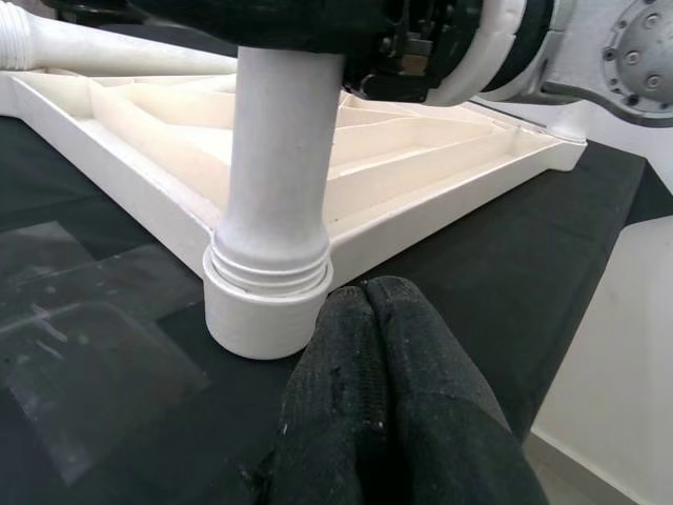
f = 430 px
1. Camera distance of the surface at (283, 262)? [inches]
Roughly 5.8in.
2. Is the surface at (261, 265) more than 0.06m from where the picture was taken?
yes
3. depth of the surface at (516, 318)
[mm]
The camera is 230mm from the surface at (516, 318).
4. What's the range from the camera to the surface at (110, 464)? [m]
Its depth is about 0.123m.
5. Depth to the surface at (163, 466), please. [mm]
I'd say 125mm.
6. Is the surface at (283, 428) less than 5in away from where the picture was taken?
yes
